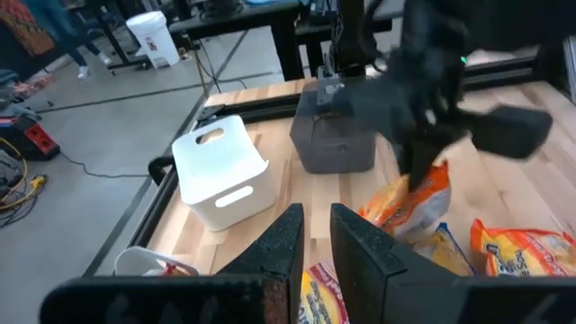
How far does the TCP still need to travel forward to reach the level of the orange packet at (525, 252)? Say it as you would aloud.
Fifteen centimetres.
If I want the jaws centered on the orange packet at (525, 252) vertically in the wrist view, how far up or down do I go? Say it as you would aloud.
Thirteen centimetres down.
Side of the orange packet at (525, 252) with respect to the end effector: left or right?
Right.
